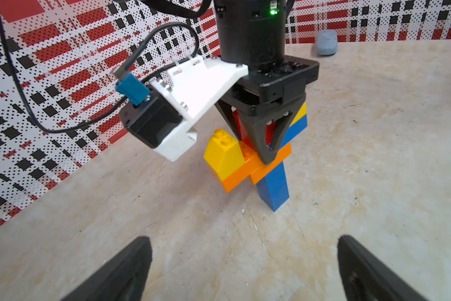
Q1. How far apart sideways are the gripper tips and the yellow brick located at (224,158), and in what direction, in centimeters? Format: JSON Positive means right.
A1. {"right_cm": -1.6}

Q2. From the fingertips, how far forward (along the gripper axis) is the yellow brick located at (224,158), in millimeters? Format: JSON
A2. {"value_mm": 94}

